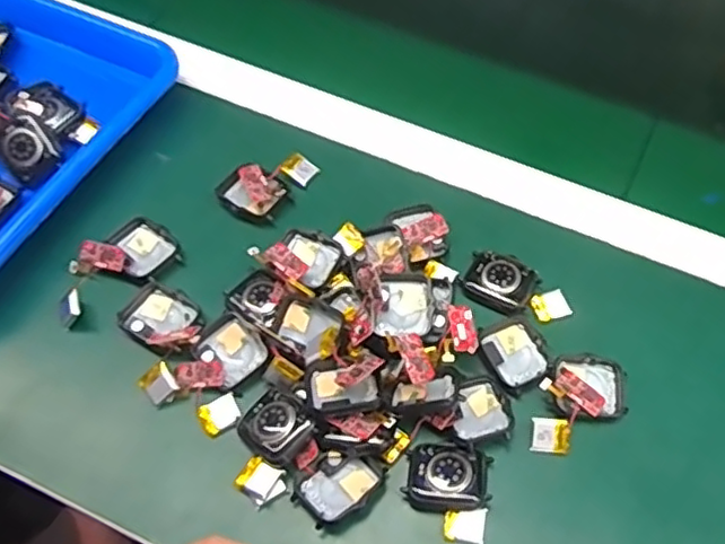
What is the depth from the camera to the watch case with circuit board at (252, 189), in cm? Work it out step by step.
Edges: (229, 174), (276, 212)
Physical size parallel to the image plane ≈ 4.2 cm
Size in pixels = √((276 - 229)² + (212 - 174)²) = 60 px
Focal length ≈ 710 px
Distance = focal length · physical size / size in pixels = 710 · 4.2 / 60 = 49.7 cm
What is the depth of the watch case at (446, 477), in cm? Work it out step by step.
Edges: (401, 489), (487, 489)
Physical size parallel to the image plane ≈ 4.9 cm
Size in pixels = 487 - 401 = 86 px
Distance = focal length · physical size / size in pixels = 710 · 4.9 / 86 = 40.5 cm
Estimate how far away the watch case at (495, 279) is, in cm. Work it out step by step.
Edges: (469, 265), (533, 295)
Physical size parallel to the image plane ≈ 4.7 cm
Size in pixels = √((533 - 469)² + (295 - 265)²) = 71 px
Distance = focal length · physical size / size in pixels = 710 · 4.7 / 71 = 47.0 cm
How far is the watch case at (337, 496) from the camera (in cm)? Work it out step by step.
Edges: (308, 513), (376, 464)
Physical size parallel to the image plane ≈ 4.7 cm
Size in pixels = √((376 - 308)² + (513 - 464)²) = 84 px
Distance = focal length · physical size / size in pixels = 710 · 4.7 / 84 = 39.7 cm
